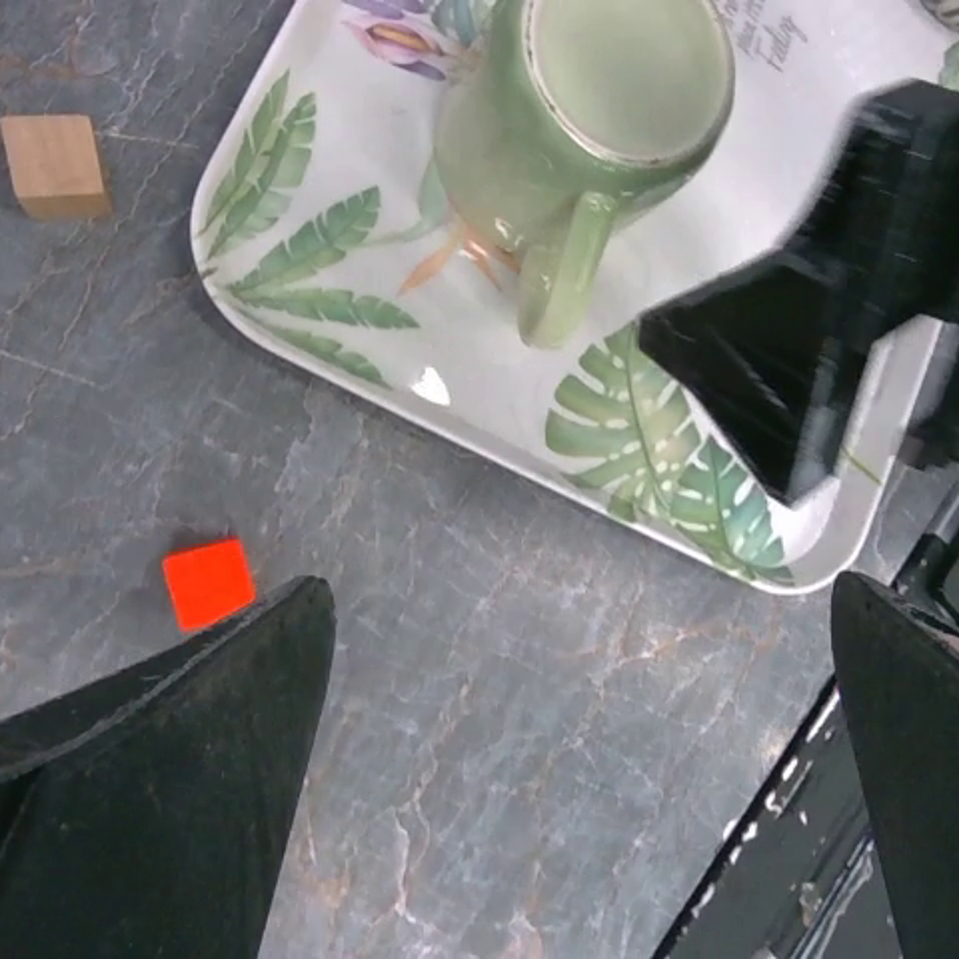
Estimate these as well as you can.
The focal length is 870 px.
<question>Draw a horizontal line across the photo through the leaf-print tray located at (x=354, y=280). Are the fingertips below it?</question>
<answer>Yes.</answer>
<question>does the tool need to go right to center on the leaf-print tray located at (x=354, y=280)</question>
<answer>No</answer>
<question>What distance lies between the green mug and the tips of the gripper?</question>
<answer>The fingertips are 6.7in from the green mug.</answer>
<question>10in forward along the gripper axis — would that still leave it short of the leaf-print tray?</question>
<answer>No</answer>
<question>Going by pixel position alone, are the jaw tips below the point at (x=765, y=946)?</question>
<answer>No.</answer>
